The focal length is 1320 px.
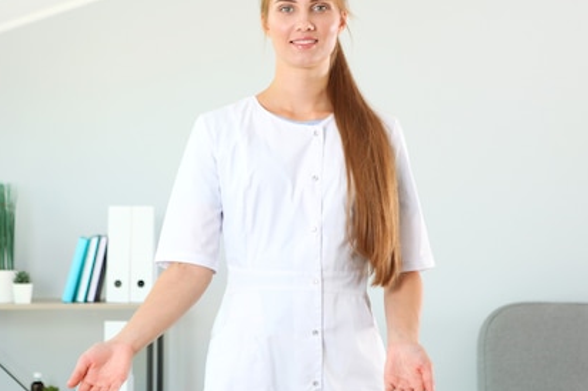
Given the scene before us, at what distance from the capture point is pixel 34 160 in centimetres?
447

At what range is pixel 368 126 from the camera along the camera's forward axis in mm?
2209

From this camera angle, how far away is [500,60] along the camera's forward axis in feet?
14.8

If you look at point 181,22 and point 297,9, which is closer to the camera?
point 297,9

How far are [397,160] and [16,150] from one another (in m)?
2.47

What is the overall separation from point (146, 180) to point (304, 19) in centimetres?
241

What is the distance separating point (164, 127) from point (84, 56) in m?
0.37

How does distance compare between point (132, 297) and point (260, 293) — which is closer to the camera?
point (260, 293)

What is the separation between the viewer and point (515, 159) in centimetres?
450

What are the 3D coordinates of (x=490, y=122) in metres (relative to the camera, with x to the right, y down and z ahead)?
(0.67, -0.25, 4.51)

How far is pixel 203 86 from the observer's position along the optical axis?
4501 mm

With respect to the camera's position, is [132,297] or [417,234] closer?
[417,234]

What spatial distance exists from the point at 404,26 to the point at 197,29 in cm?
71

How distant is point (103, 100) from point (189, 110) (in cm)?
29

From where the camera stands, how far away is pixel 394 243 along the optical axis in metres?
2.16

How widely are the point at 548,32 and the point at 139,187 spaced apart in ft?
4.90

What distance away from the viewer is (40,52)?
14.7 ft

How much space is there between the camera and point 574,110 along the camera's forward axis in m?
4.52

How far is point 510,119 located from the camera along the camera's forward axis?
14.8ft

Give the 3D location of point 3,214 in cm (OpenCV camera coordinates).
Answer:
(-96, 6, 435)

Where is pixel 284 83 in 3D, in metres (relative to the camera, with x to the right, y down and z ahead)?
(-0.02, -0.19, 2.23)
